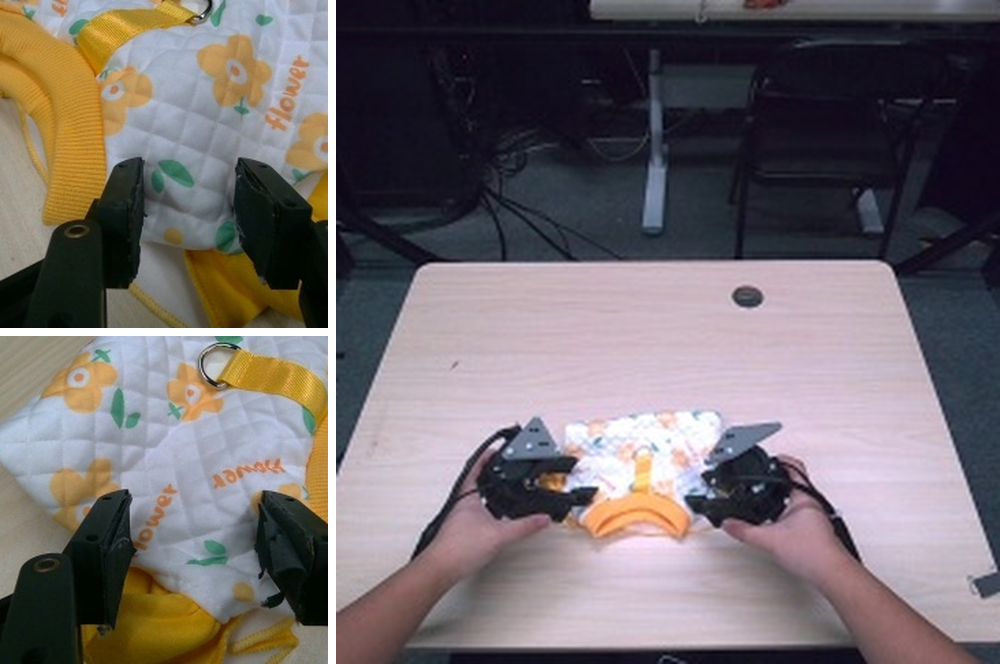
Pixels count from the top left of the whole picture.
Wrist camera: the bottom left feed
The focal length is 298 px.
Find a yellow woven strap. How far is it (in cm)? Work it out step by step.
Location: (271, 373)
Opposite edges: (228, 360), (327, 402)
Apparent span = sqrt((327 - 228)^2 + (402 - 360)^2) = 108 px
True span: about 4.4 cm
Distance from the camera = focal length * true span / apparent span = 298 * 4.4 / 108 = 12.1 cm
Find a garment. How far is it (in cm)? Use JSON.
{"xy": [182, 452], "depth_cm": 11.2}
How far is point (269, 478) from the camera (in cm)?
9.9
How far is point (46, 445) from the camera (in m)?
0.10
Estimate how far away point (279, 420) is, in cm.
10.7
